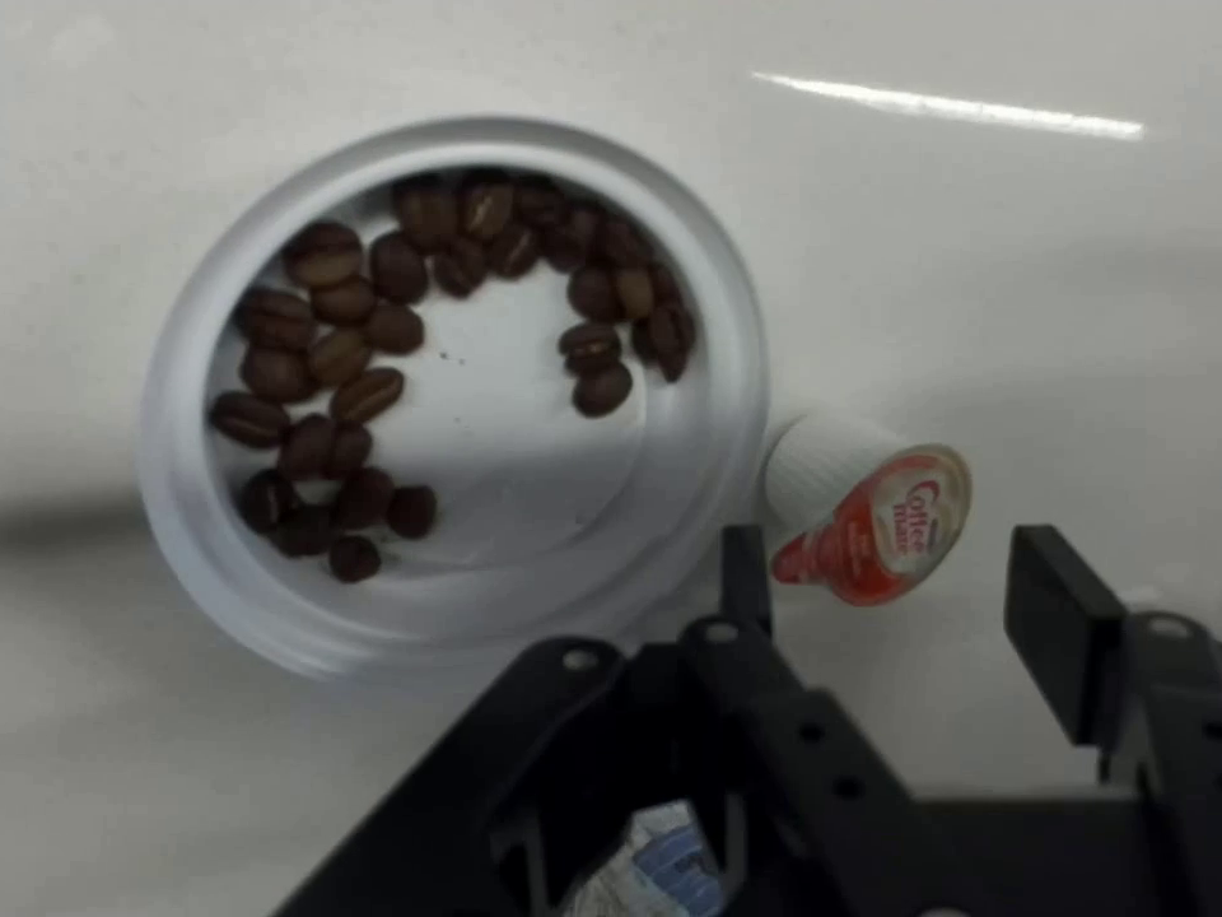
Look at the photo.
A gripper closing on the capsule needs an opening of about 3.9 centimetres.
